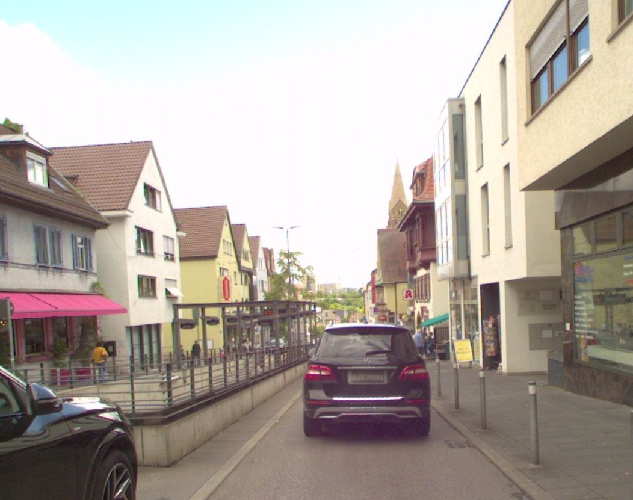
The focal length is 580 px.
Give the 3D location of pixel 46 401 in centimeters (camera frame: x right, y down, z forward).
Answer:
(-138, 78, 300)

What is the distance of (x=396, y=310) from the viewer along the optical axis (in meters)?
69.0

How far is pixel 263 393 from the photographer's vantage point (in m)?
13.2

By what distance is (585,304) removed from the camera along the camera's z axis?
39.2ft

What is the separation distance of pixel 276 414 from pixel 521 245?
8.81 m

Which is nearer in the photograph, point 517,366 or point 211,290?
point 517,366

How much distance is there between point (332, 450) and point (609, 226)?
7099mm

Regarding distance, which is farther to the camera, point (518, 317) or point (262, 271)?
point (262, 271)

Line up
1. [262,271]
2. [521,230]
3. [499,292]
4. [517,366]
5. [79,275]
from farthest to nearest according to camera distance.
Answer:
1. [262,271]
2. [79,275]
3. [499,292]
4. [517,366]
5. [521,230]

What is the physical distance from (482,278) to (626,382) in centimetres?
1103

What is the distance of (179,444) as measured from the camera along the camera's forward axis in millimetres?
6975

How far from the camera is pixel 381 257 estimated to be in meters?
71.8

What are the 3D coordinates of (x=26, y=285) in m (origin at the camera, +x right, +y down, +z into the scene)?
(-10.78, 1.43, 22.51)

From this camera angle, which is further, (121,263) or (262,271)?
(262,271)

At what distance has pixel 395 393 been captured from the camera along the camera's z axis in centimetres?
783

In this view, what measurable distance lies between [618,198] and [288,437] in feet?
21.9

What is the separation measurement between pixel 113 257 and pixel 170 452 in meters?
26.5

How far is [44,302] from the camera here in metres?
22.1

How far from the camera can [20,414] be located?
3.12 m

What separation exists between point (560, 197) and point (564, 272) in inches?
62.9

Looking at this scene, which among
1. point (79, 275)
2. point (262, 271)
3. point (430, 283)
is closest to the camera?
point (79, 275)

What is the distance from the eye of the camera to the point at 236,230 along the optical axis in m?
66.0

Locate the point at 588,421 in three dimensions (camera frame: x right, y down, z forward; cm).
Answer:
(417, 258, 842)
